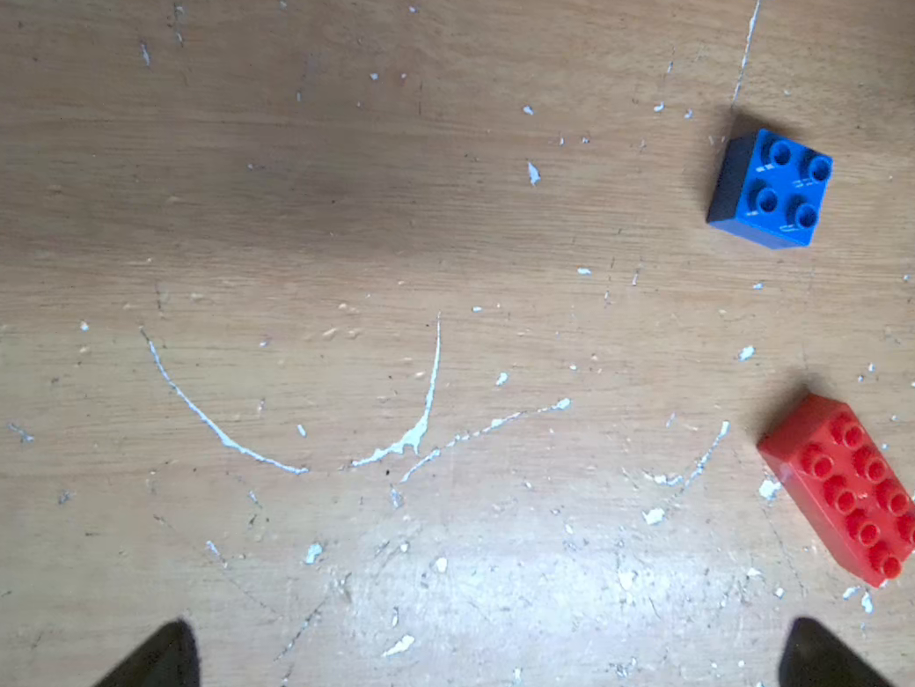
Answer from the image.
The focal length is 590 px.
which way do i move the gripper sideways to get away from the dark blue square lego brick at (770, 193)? left
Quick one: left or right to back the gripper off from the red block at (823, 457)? left
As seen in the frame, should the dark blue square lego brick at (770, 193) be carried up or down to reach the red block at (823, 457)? down
